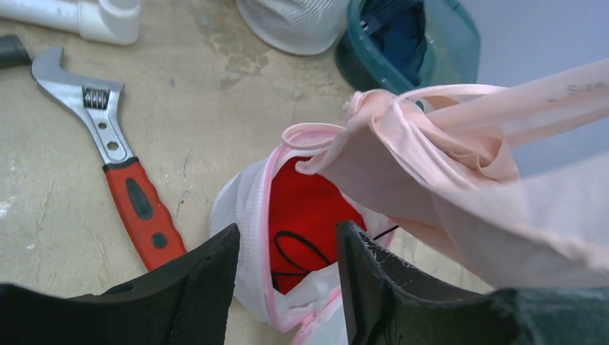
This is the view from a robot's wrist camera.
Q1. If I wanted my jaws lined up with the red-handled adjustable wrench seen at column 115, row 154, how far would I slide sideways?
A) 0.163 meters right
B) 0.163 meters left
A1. B) 0.163 meters left

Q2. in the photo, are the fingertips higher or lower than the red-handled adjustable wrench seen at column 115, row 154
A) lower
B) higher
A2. A) lower

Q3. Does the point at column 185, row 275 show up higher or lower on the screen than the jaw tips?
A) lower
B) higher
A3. A) lower

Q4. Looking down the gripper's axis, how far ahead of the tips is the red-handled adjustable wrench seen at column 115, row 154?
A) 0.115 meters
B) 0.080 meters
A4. A) 0.115 meters

